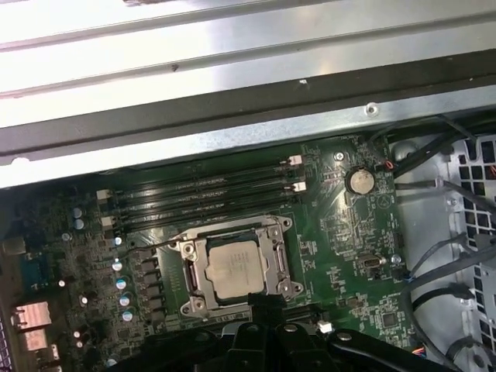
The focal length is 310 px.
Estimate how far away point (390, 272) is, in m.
0.264
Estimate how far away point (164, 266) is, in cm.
25.3
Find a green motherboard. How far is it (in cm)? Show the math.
Position in the image: (140, 253)
Edge pixels: (22, 270), (401, 239)
Size in the image = √((401 − 22)² + (270 − 239)²) = 380 px
Physical size ≈ 30.8 cm
Depth = focal length × physical size / size in the image = 310 × 30.8 / 380 = 25.1 cm
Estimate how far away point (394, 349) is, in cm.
9.9
